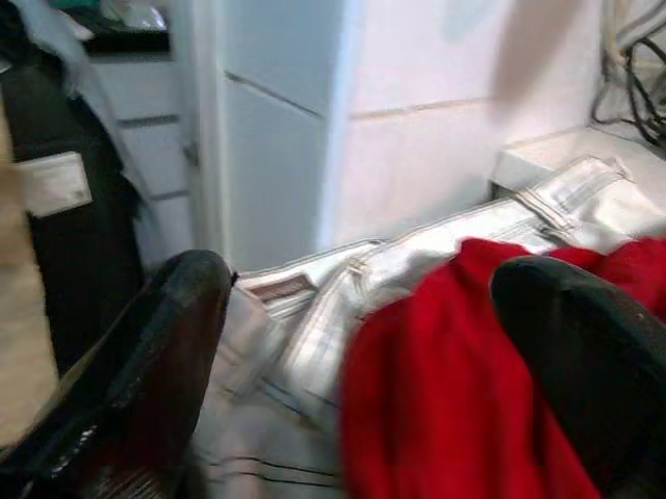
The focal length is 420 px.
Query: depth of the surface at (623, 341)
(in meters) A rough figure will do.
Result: The depth is 0.06 m.
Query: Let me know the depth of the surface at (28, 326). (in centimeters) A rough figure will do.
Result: The depth is 37 cm.
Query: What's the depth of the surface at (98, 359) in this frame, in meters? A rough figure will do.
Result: 0.06 m from the camera.
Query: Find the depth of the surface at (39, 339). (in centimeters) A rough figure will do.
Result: About 39 cm.
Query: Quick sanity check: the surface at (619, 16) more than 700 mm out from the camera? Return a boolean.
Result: False
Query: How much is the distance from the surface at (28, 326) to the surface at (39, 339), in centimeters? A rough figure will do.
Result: They're about 2 cm apart.
